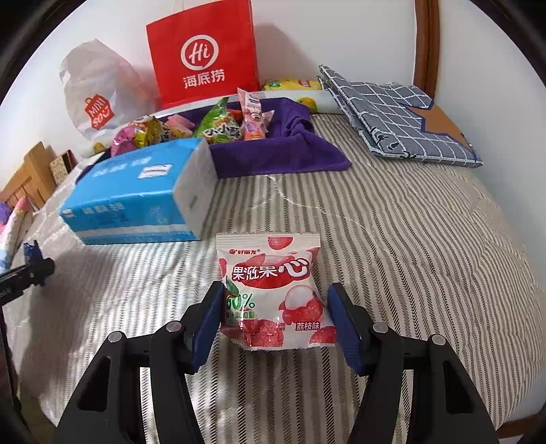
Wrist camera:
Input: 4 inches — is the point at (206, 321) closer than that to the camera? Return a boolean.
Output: true
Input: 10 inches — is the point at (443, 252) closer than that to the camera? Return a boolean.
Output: true
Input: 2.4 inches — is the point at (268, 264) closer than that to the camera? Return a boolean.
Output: false
